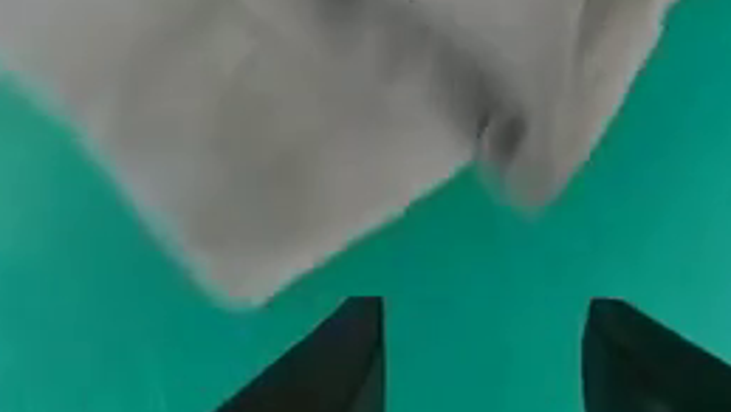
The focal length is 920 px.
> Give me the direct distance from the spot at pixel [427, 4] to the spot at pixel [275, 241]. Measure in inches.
1.8 inches
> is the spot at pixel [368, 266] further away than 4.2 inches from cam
Yes
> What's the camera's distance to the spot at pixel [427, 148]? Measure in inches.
5.8 inches
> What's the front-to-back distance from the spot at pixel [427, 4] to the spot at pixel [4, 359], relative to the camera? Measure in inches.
0.9 inches
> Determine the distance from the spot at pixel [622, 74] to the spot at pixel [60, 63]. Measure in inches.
3.4 inches
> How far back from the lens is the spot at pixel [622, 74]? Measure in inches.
5.6 inches
